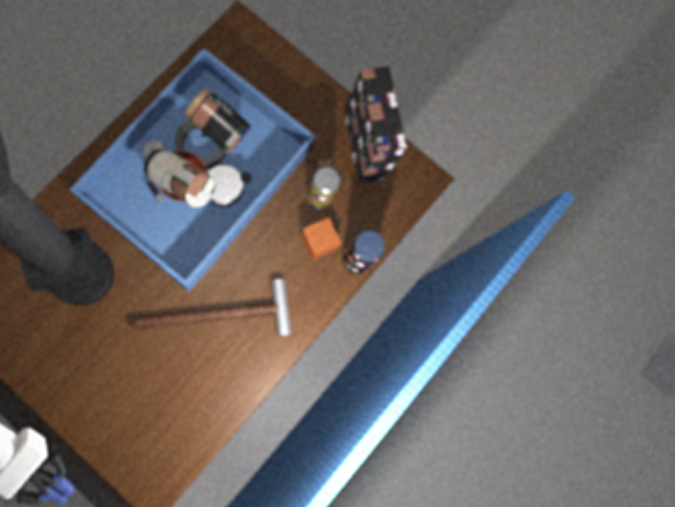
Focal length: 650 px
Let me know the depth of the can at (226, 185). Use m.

1.31 meters

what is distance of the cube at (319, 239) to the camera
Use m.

1.30 meters

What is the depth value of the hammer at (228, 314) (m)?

1.27 meters

